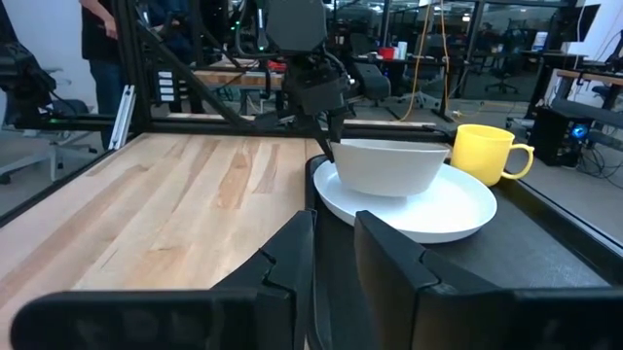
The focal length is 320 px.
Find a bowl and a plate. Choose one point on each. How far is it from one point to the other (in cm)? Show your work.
Bowl: pixel (384, 165), depth ~ 37.8 cm
Plate: pixel (438, 208), depth ~ 44.6 cm
Offset across the image ~ 10.8 cm
Depth offset = 44.6 - 37.8 = 6.8 cm
Total distance = sqrt(offset across the image**2 + depth offset**2) = sqrt(10.8**2 + 6.8**2) = 12.8 cm
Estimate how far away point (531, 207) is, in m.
0.459
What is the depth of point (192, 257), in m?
0.343
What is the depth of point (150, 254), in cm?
34.3
